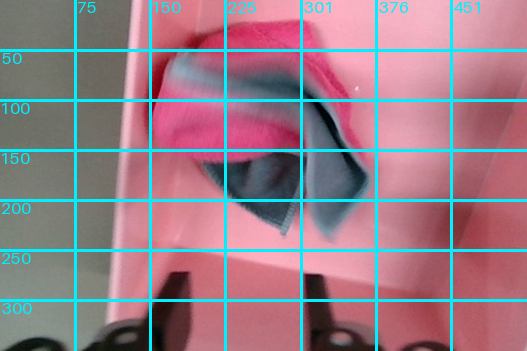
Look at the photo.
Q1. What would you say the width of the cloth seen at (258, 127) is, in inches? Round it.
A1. 6

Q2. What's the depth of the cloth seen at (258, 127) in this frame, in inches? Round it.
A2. 11

